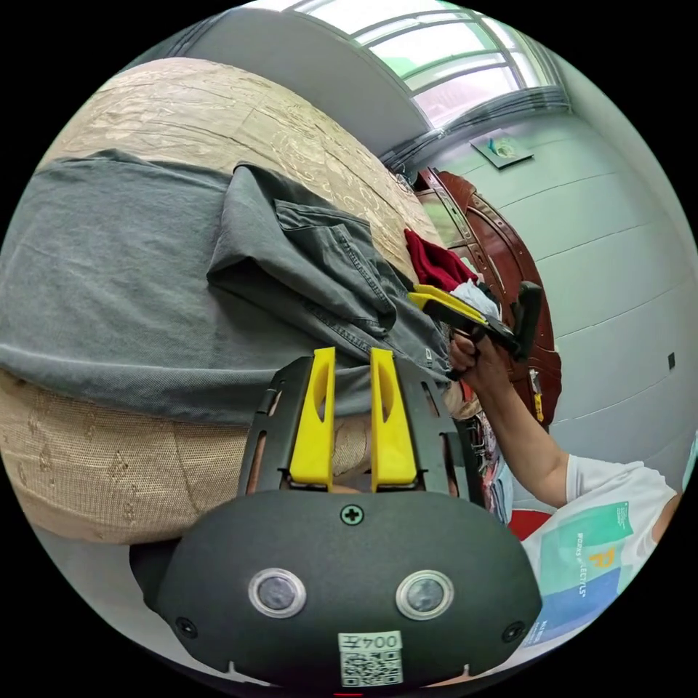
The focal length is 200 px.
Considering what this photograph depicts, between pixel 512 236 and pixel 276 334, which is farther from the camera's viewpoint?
pixel 512 236

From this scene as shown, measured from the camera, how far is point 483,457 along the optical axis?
95.2 cm

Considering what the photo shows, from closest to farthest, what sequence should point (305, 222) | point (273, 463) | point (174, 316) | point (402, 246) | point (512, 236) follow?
point (273, 463) < point (174, 316) < point (305, 222) < point (402, 246) < point (512, 236)

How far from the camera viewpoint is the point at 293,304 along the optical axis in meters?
0.218

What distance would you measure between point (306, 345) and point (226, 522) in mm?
204

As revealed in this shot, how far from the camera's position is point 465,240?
1288 mm

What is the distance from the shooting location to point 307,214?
268 millimetres

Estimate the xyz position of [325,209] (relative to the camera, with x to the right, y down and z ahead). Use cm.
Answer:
(-4.4, -24.9, 29.7)

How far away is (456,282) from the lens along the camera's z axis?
28.37 inches

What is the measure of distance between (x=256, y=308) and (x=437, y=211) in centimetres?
191.6

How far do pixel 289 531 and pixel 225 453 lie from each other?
132 mm

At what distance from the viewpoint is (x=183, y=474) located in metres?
0.105

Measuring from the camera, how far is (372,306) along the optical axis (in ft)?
1.085

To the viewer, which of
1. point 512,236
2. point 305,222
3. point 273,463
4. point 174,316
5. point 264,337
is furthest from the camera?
point 512,236

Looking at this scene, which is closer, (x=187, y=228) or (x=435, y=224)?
(x=187, y=228)

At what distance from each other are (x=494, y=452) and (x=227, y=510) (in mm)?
1468

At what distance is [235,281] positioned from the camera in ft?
0.581

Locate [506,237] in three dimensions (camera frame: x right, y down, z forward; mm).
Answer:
(1264, -961, 1211)

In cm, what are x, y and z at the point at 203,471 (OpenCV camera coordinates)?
(-11.3, 8.9, 11.8)

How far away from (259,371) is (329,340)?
0.108m

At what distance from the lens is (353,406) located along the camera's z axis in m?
0.241

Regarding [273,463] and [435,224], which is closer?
[273,463]

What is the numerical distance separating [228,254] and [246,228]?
39 mm
